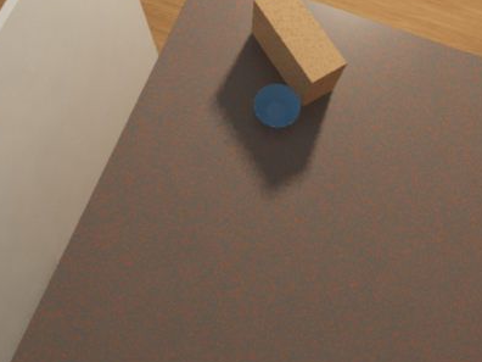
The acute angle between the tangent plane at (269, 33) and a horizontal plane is 89 deg.
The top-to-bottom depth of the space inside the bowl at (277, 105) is 3.2 centimetres.
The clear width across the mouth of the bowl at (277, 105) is 9.3 centimetres.
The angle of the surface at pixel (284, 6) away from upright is 90 deg.
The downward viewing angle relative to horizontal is 78 deg.
